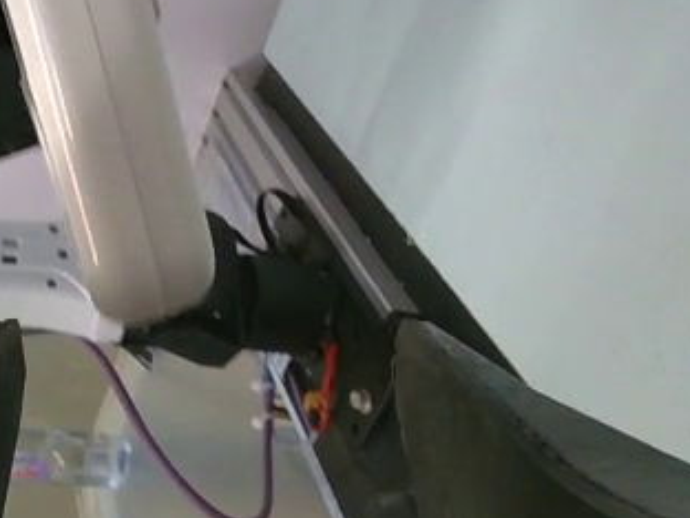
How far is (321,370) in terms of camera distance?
1.843ft

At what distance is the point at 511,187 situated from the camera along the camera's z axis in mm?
449

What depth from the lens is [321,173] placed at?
2.086 feet

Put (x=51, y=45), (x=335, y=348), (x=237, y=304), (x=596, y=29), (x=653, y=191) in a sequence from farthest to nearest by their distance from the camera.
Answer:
(x=335, y=348) > (x=237, y=304) > (x=596, y=29) > (x=653, y=191) > (x=51, y=45)

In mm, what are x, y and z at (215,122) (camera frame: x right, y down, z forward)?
(-124, -129, 808)

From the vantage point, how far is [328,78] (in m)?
0.64

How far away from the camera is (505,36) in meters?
0.47

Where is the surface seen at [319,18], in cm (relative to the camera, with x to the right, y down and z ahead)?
(-2.1, -18.4, 66.1)

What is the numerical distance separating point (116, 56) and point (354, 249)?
0.47 m

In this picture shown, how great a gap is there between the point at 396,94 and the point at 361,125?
4.3 cm

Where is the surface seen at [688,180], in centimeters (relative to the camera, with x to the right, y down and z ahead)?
(13.3, -3.1, 36.0)

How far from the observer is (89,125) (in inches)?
3.69

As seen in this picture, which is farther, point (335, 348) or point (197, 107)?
point (197, 107)

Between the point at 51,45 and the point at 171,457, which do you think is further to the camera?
the point at 171,457

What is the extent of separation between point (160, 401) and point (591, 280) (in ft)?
1.86

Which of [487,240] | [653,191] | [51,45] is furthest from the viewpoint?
[487,240]

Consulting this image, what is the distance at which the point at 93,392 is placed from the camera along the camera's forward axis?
95.1 centimetres

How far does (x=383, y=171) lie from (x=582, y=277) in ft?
0.61

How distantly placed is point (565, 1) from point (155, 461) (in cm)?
59.6

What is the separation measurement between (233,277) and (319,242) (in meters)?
0.10

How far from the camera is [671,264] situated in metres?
0.36

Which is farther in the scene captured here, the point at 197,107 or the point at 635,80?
the point at 197,107

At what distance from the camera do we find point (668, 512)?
7.3 cm
